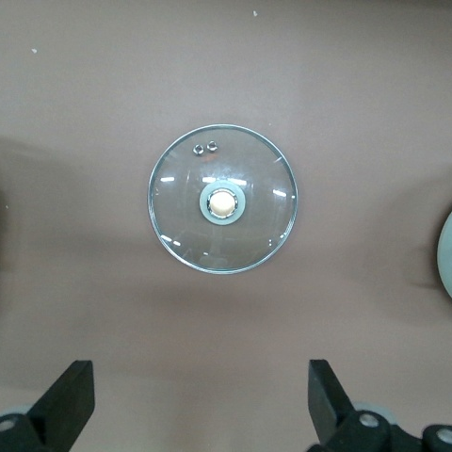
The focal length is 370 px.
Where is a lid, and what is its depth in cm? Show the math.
Location: (222, 200)
Edge pixels: (149, 195), (297, 202)
Size in pixels = √((297 - 149)² + (202 - 195)²) = 148 px
Actual size ≈ 23.9 cm
Distance = focal length × actual size / size in pixels = 370 × 23.9 / 148 = 59.8 cm
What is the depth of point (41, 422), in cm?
11.3
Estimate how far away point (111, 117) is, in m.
0.57
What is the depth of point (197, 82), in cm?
56.4
